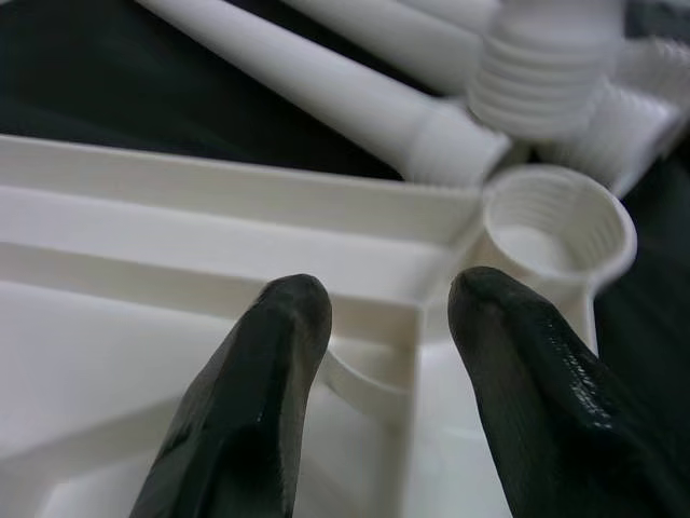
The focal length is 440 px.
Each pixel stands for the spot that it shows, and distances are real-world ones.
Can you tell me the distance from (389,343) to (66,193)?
7.29 inches

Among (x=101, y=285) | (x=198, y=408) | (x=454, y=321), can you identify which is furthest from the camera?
(x=101, y=285)

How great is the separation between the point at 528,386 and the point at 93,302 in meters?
0.18

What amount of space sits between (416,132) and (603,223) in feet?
0.30

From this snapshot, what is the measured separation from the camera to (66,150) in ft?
0.72

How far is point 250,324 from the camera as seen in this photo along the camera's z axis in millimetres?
74

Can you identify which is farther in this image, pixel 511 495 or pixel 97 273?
pixel 97 273

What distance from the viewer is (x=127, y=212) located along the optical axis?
218 mm

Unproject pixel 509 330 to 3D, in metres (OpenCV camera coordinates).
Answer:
(0.026, 0.011, 0.071)

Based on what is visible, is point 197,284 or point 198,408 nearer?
point 198,408

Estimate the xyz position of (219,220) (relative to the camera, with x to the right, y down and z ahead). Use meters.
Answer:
(-0.063, -0.019, 0.212)

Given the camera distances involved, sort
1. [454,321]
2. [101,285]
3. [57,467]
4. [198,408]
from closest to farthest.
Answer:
[198,408], [454,321], [57,467], [101,285]

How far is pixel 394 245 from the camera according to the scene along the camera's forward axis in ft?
0.63

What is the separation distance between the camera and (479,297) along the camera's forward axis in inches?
3.38

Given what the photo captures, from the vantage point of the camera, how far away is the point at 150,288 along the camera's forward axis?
0.19 meters

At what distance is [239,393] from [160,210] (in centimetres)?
18.1

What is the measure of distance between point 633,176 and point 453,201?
0.299 ft

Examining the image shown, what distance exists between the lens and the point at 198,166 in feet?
0.69

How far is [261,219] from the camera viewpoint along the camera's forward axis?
21.1 cm

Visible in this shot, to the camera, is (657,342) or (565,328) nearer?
(565,328)

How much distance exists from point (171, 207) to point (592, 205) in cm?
19.1

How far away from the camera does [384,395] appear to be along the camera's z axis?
0.470 ft

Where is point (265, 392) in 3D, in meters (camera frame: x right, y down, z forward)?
(-0.012, 0.018, 0.061)
